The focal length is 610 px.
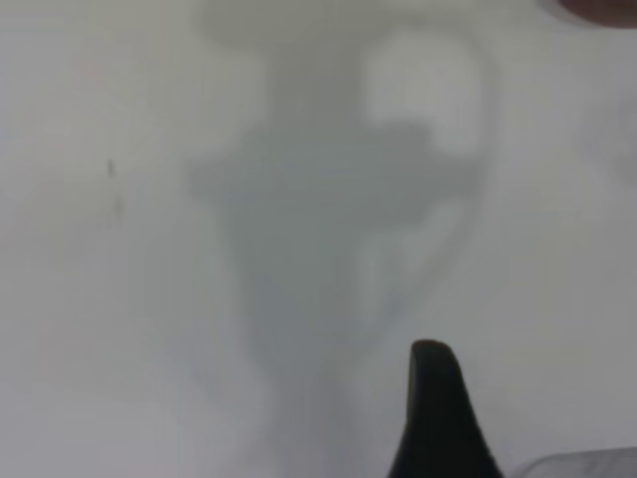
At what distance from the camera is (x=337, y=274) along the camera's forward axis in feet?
1.182

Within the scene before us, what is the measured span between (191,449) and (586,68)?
0.327m

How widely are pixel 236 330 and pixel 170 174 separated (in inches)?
3.98

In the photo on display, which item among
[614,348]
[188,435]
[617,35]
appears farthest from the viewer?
[188,435]

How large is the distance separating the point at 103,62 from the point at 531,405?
32.0 centimetres

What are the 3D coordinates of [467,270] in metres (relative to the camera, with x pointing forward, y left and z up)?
(0.356, -0.083, -0.014)

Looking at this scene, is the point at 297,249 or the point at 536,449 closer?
the point at 297,249

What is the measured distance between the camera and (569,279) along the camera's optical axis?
1.162 feet

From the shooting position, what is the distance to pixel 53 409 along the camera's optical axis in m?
0.395

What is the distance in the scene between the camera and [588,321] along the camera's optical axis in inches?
14.19

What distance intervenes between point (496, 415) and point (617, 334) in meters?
0.087

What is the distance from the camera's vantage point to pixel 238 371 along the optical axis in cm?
38.1

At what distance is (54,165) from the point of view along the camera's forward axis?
35.1 cm

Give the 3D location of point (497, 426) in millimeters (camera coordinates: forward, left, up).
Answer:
(383, -107, -113)

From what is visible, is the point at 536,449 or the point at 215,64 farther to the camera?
the point at 536,449

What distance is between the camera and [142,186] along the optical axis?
13.86 inches

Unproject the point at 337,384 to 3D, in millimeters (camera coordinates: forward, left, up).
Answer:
(380, -8, -86)

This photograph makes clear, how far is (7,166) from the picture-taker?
35.3 centimetres

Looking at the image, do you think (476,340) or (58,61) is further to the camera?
(476,340)

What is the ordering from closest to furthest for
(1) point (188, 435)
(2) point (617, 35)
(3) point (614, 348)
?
1. (2) point (617, 35)
2. (3) point (614, 348)
3. (1) point (188, 435)

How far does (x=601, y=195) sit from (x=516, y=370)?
0.375ft

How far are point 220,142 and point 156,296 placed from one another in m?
0.102

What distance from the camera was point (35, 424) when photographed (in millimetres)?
399
